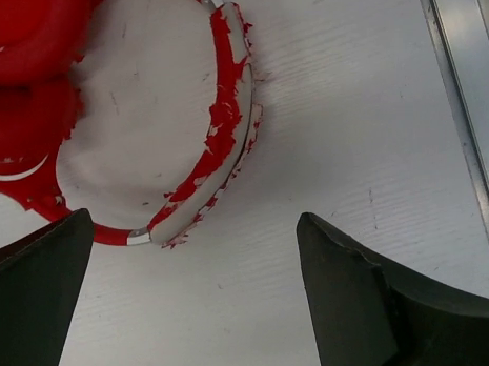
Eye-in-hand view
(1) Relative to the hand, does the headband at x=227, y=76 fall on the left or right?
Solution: right
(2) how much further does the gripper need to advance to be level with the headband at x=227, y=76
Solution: around 9.4 cm
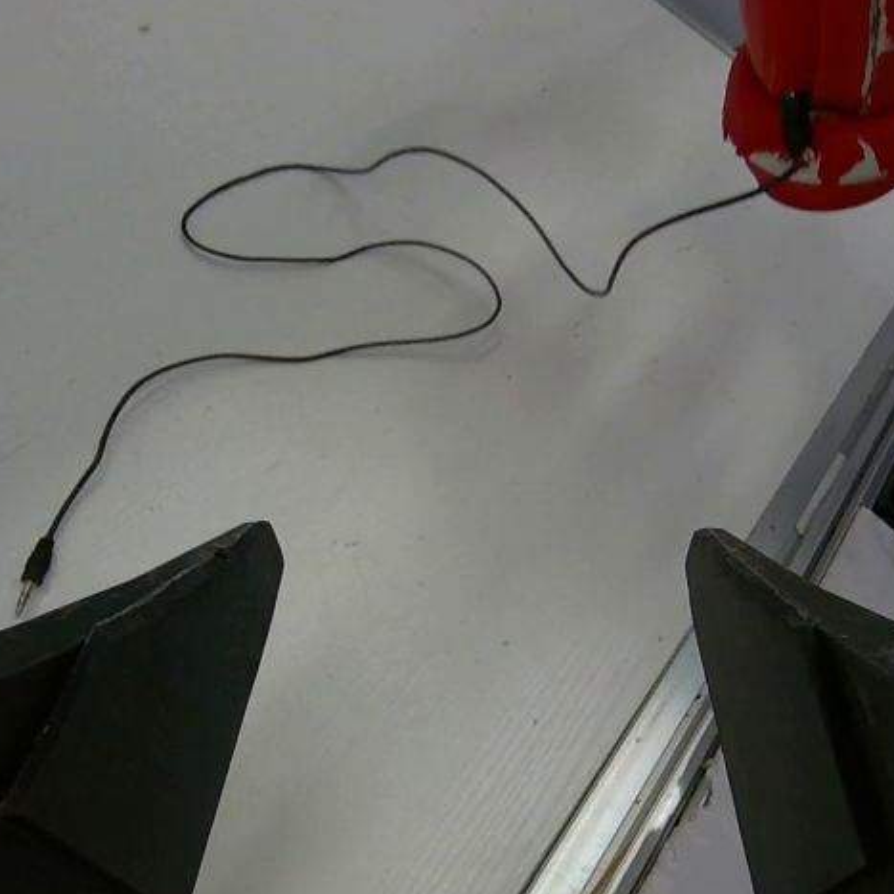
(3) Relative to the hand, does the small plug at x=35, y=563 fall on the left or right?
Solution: left
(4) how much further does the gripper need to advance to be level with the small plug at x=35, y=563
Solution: around 8.0 cm
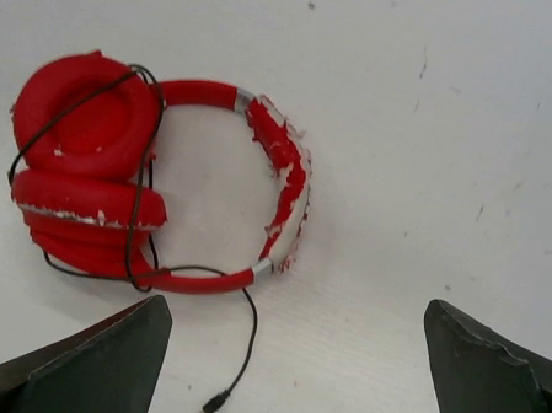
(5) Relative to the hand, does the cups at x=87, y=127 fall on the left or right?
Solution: left
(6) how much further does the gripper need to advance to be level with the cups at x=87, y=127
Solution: around 17.6 cm
